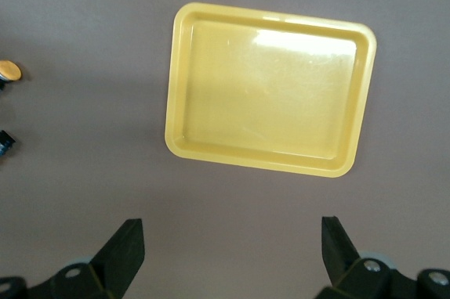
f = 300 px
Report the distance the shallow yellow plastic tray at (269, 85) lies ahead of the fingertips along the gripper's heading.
Close to 0.377 m.
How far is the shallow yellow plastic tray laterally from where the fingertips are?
My estimate is 0.043 m to the right.
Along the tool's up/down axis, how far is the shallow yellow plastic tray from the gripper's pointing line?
Moving 0.063 m up aligns it.
